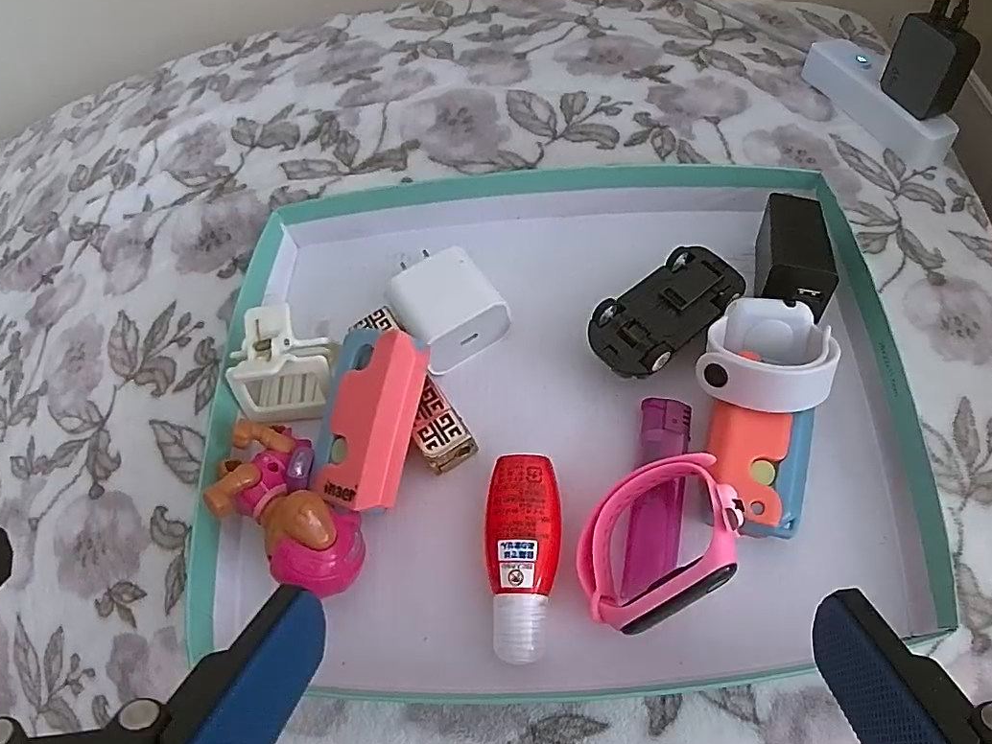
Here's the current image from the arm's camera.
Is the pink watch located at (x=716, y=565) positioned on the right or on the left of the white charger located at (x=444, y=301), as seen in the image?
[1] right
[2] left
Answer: [1]
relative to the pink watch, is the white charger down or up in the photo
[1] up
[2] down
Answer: [1]
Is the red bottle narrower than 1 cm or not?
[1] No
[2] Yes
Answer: [1]
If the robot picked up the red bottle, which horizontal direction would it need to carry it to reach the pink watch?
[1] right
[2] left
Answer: [1]
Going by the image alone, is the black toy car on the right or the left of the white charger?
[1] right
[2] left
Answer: [1]
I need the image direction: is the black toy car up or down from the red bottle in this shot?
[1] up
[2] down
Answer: [1]
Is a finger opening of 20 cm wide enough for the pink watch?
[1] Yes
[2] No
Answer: [1]
